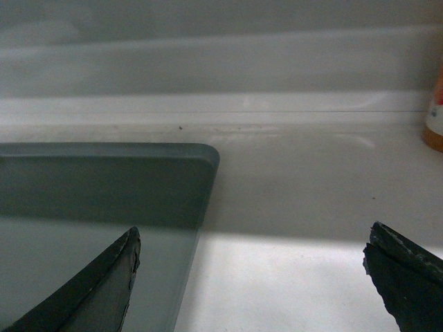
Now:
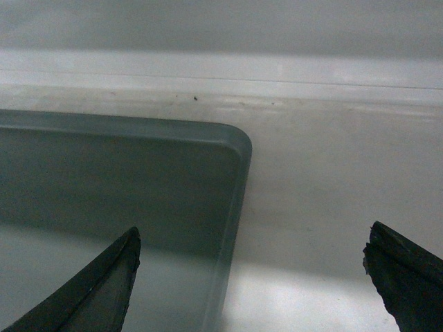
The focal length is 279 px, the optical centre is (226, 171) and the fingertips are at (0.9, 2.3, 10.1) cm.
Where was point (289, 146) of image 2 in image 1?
[249, 157]
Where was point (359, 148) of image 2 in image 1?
[301, 156]
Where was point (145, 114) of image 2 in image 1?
[141, 141]
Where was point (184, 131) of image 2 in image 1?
[170, 151]
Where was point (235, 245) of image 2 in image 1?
[204, 221]
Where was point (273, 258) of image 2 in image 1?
[233, 227]
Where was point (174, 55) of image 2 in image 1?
[163, 97]
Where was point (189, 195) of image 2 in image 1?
[171, 193]
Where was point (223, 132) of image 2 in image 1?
[200, 149]
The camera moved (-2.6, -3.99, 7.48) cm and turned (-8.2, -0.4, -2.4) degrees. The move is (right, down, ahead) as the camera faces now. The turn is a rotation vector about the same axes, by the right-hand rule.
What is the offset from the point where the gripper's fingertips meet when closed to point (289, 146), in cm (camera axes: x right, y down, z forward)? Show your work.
Same point in image 1: (249, 157)
Lens distortion: small
Corrected for the turn = (249, 157) rotated by (8.2, 0.4, 2.4) degrees = (253, 117)
Parallax in x = 253 - 289 = -36 px
Pixels from centre = 253 - 226 = 27 px
Depth = (focal length * move right - pixels from centre * move ahead) / parallax = (279 * (-2.6) - 27 * 7.48) / (-36) = (-725.4 - 201.96) / (-36) = -927.36 / (-36) = 25.8 cm
Right of the camera = (x - centre x) * depth / focal length = (289 - 226) * 25.8 / 279 = 5.8 cm
Down from the camera = (y - centre y) * depth / focal length = (146 - 171) * 25.8 / 279 = -2.3 cm
From the fingertips = (right, down, depth) - fingertips = (5.8, -2.3, 25.8) - (0.9, 2.3, 10.1) = (4.9, -4.6, 15.7) cm
Between the fingers? no
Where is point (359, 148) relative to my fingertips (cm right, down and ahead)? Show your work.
Same point in image 1: (301, 156)
Lens distortion: small
Corrected for the turn = (301, 156) rotated by (8.2, 0.4, 2.4) degrees = (306, 119)
Parallax in x = 306 - 359 = -53 px
Pixels from centre = 306 - 226 = 80 px
Depth = (focal length * move right - pixels from centre * move ahead) / parallax = (279 * (-2.6) - 80 * 7.48) / (-53) = (-725.4 - 598.4) / (-53) = -1323.8 / (-53) = 25.0 cm
Right of the camera = (x - centre x) * depth / focal length = (359 - 226) * 25.0 / 279 = 11.9 cm
Down from the camera = (y - centre y) * depth / focal length = (148 - 171) * 25.0 / 279 = -2.1 cm
From the fingertips = (right, down, depth) - fingertips = (11.9, -2.1, 25.0) - (0.9, 2.3, 10.1) = (11.0, -4.4, 14.9) cm
Between the fingers? no
